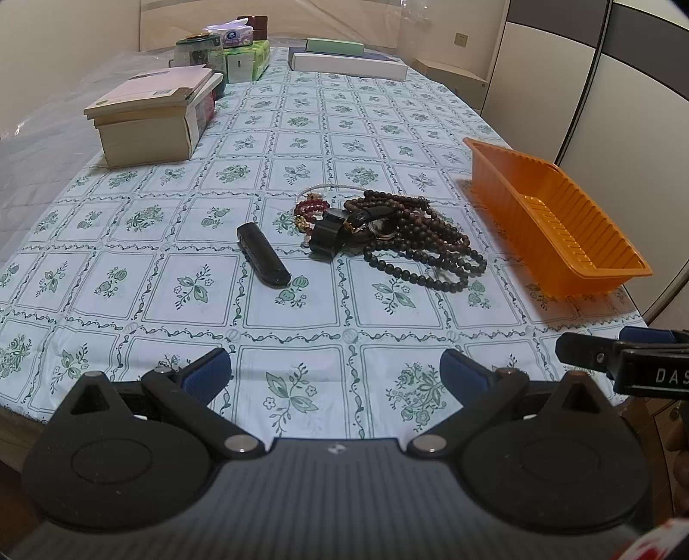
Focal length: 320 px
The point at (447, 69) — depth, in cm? 155.0 centimeters
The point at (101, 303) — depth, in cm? 22.7 centimeters
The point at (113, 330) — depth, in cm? 21.0 centimeters
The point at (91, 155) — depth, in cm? 42.1 centimeters
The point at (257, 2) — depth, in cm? 130.3 centimeters
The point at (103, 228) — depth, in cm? 29.7 centimeters
